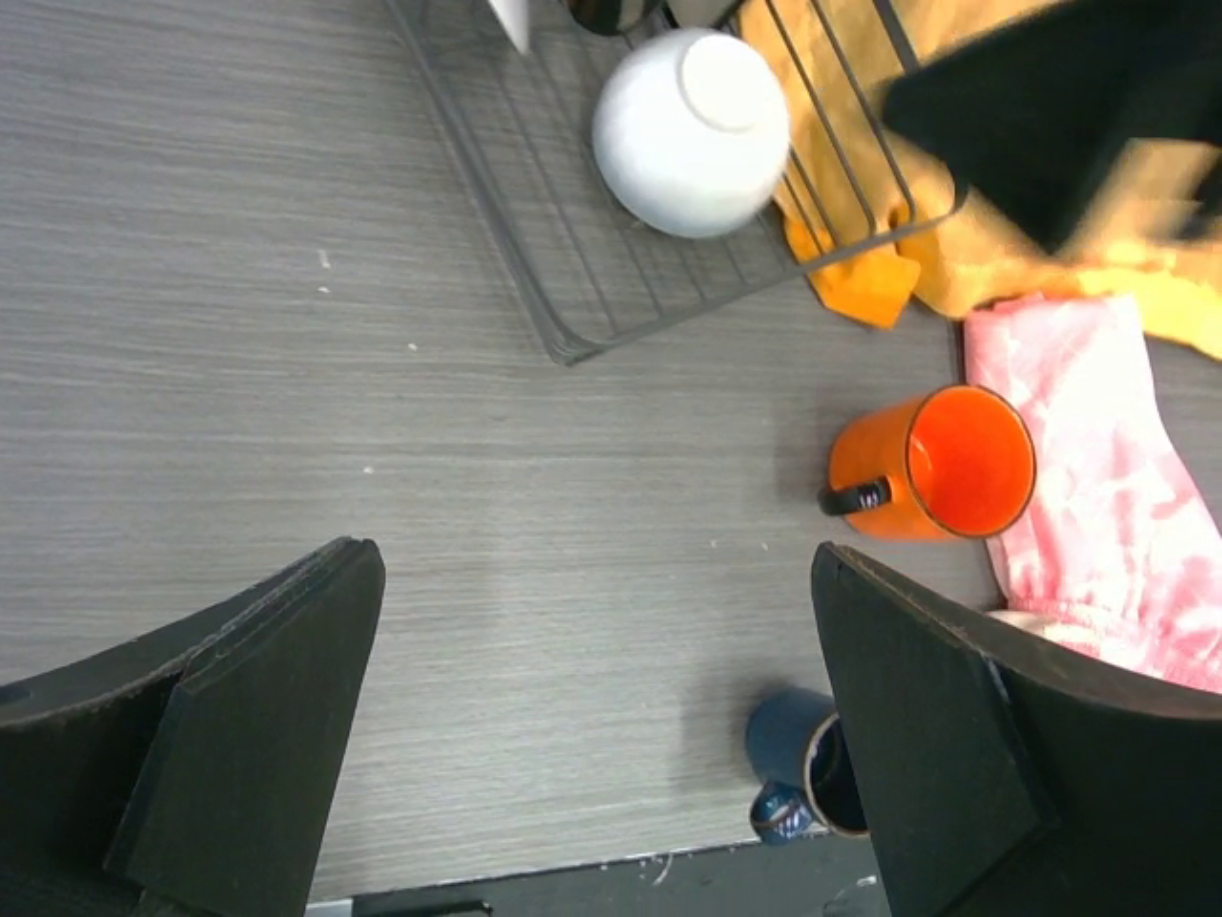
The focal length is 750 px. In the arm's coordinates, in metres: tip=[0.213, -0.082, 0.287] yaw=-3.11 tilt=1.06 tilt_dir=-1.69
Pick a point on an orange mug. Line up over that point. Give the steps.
Orange mug: at (936, 467)
Spot straight below the gripper: (463, 575)
Offset right in the image ≈ 0.298 m
Offset up in the image ≈ 0.071 m
Image right, in the arm's axes = (cos(yaw), sin(yaw)) = (cos(-3.11), sin(-3.11)) = (-1.000, -0.032)
Image up, in the arm's axes = (-sin(yaw), cos(yaw)) = (0.032, -1.000)
Move = offset right × image right + offset up × image up = 0.298 × (-1.000, -0.032) + 0.071 × (0.032, -1.000) = (-0.296, -0.081) m
Goal = tip + move = (0.213, -0.082) + (-0.296, -0.081) = (-0.083, -0.163) m
Distance to move = √((-0.296)² + (-0.081)²) = 0.307 m
Lined up before the move (within 0.02 m)? 0.307 ≥ 0.02, so no
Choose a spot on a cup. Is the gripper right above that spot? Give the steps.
Cup: at (795, 736)
Spot straight below the gripper: (463, 575)
Offset right in the image ≈ 0.166 m
Offset up in the image ≈ -0.082 m
Image right, in the arm's axes = (cos(yaw), sin(yaw)) = (cos(-3.11), sin(-3.11)) = (-1.000, -0.032)
Image up, in the arm's axes = (-sin(yaw), cos(yaw)) = (0.032, -1.000)
Move = offset right × image right + offset up × image up = 0.166 × (-1.000, -0.032) + (-0.082) × (0.032, -1.000) = (-0.169, 0.077) m
Goal = tip + move = (0.213, -0.082) + (-0.169, 0.077) = (0.044, -0.005) m
Distance to move = √((-0.169)² + 0.077²) = 0.186 m
Lined up (within 0.02 m)? 0.186 ≥ 0.02, so no
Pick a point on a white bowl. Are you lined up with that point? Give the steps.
White bowl: at (690, 115)
Spot straight below the gripper: (463, 575)
Offset right in the image ≈ 0.101 m
Offset up in the image ≈ 0.237 m
Image right, in the arm's axes = (cos(yaw), sin(yaw)) = (cos(-3.11), sin(-3.11)) = (-1.000, -0.032)
Image up, in the arm's axes = (-sin(yaw), cos(yaw)) = (0.032, -1.000)
Move = offset right × image right + offset up × image up = 0.101 × (-1.000, -0.032) + 0.237 × (0.032, -1.000) = (-0.093, -0.240) m
Goal = tip + move = (0.213, -0.082) + (-0.093, -0.240) = (0.120, -0.322) m
Distance to move = √((-0.093)² + (-0.240)²) = 0.257 m
Lined up (within 0.02 m)? 0.257 ≥ 0.02, so no
